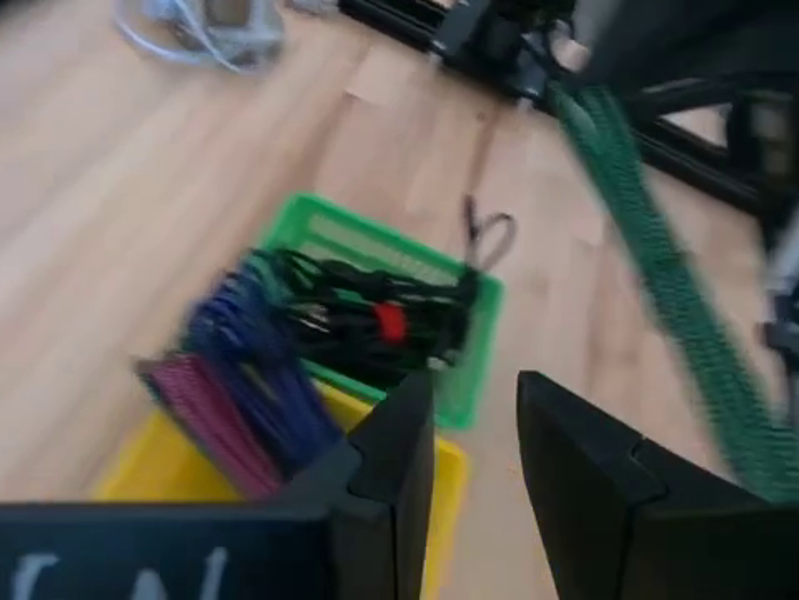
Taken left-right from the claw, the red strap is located 3.6 cm left.
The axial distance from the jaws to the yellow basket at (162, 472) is 12.7 cm.
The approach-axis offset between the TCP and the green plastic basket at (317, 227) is 25.8 cm.
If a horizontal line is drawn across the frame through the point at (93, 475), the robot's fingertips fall above it.
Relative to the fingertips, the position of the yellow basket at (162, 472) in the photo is lower.
